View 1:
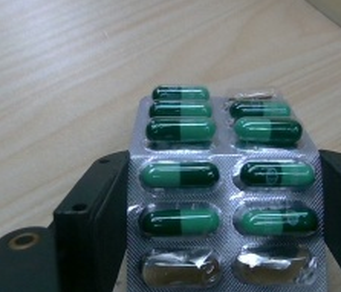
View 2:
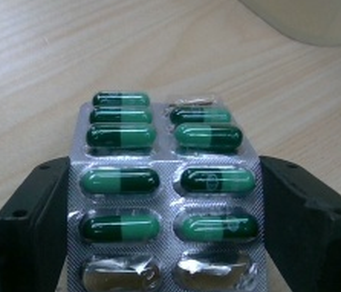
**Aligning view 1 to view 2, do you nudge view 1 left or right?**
left

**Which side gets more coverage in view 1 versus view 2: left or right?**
left

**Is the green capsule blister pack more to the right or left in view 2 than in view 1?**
left

